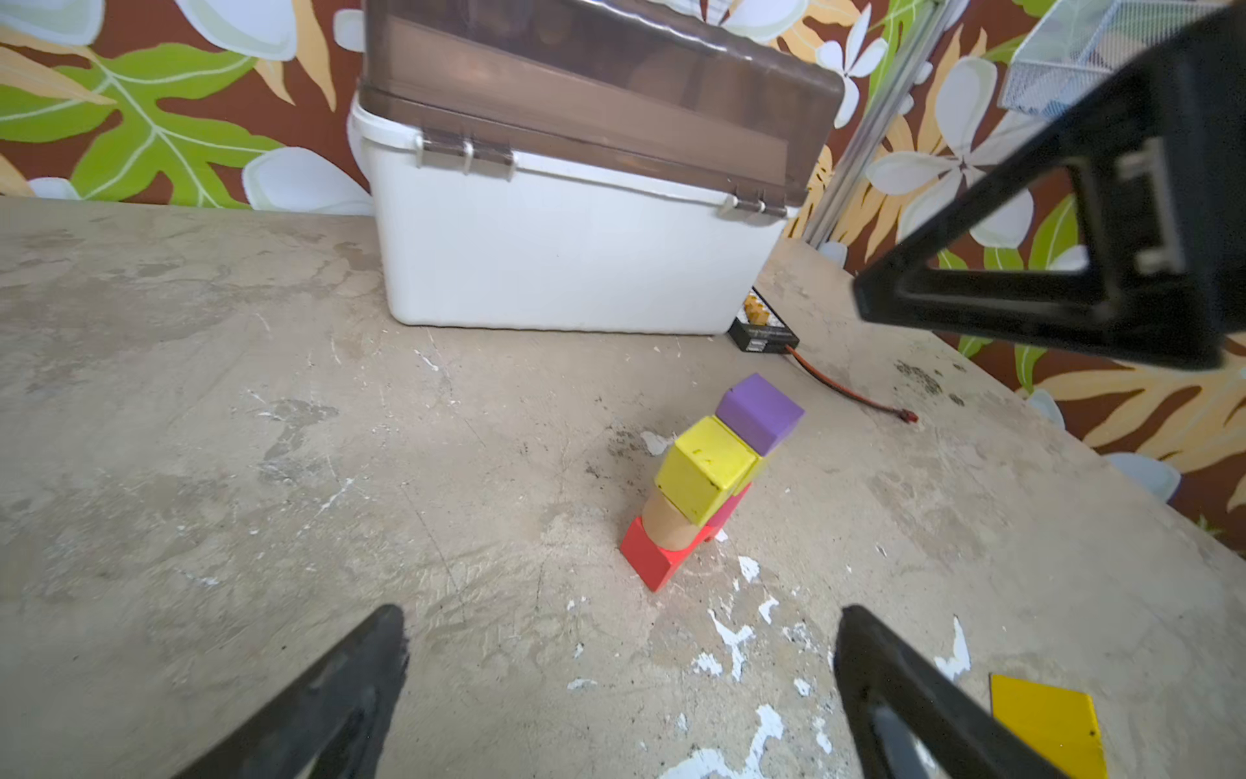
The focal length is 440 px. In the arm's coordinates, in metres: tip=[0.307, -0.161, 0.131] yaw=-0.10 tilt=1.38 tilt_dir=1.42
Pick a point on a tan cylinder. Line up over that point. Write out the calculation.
Tan cylinder: pixel (667, 521)
Where the gripper would land: below the image
Offset right in the image ≈ 0.045 m
Offset up in the image ≈ 0.086 m
Image right, in the arm's axes = (cos(yaw), sin(yaw)) = (cos(-0.10), sin(-0.10)) = (0.995, -0.100)
Image up, in the arm's axes = (-sin(yaw), cos(yaw)) = (0.100, 0.995)
Move = offset right * image right + offset up * image up = 0.045 * (0.995, -0.100) + 0.086 * (0.100, 0.995) = (0.053, 0.081) m
New position = tip + move = (0.307, -0.161) + (0.053, 0.081) = (0.360, -0.080) m
Distance to move = sqrt(0.053^2 + 0.081^2) = 0.097 m
Already lined up (within 0.02 m)? 0.097 >= 0.02, so no
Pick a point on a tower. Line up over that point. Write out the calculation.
Tower: pixel (708, 485)
Where the gripper would land: below the image
Offset right in the image ≈ 0.050 m
Offset up in the image ≈ 0.078 m
Image right, in the arm's axes = (cos(yaw), sin(yaw)) = (cos(-0.10), sin(-0.10)) = (0.995, -0.100)
Image up, in the arm's axes = (-sin(yaw), cos(yaw)) = (0.100, 0.995)
Move = offset right * image right + offset up * image up = 0.050 * (0.995, -0.100) + 0.078 * (0.100, 0.995) = (0.058, 0.073) m
New position = tip + move = (0.307, -0.161) + (0.058, 0.073) = (0.365, -0.088) m
Distance to move = sqrt(0.058^2 + 0.073^2) = 0.093 m
Already lined up (within 0.02 m)? 0.093 >= 0.02, so no
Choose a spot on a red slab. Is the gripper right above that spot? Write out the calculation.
Red slab: pixel (649, 557)
Where the gripper would land: below the image
Offset right in the image ≈ 0.046 m
Offset up in the image ≈ 0.086 m
Image right, in the arm's axes = (cos(yaw), sin(yaw)) = (cos(-0.10), sin(-0.10)) = (0.995, -0.100)
Image up, in the arm's axes = (-sin(yaw), cos(yaw)) = (0.100, 0.995)
Move = offset right * image right + offset up * image up = 0.046 * (0.995, -0.100) + 0.086 * (0.100, 0.995) = (0.054, 0.081) m
New position = tip + move = (0.307, -0.161) + (0.054, 0.081) = (0.361, -0.080) m
Distance to move = sqrt(0.054^2 + 0.081^2) = 0.097 m
Lined up (within 0.02 m)? 0.097 >= 0.02, so no
